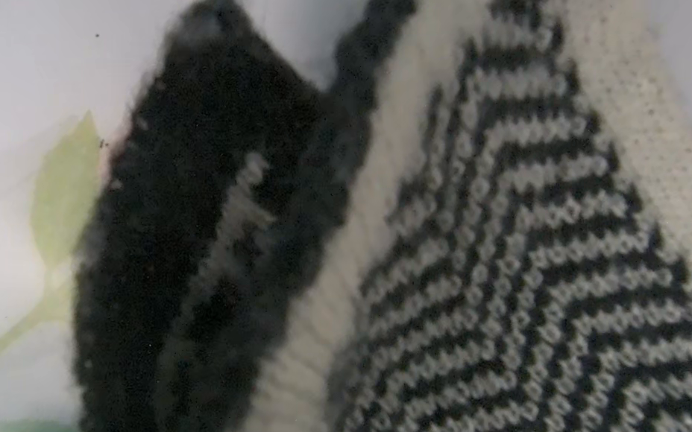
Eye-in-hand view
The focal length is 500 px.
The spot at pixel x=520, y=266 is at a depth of 12 centimeters.
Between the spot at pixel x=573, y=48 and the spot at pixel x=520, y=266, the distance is 5 centimeters.
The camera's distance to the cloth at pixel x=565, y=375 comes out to 12 centimeters.
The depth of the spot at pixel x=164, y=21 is 13 centimeters.
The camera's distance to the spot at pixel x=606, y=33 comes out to 13 centimeters.
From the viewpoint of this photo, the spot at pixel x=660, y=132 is 13 centimeters away.
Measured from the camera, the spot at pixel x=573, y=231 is 12 centimeters away.
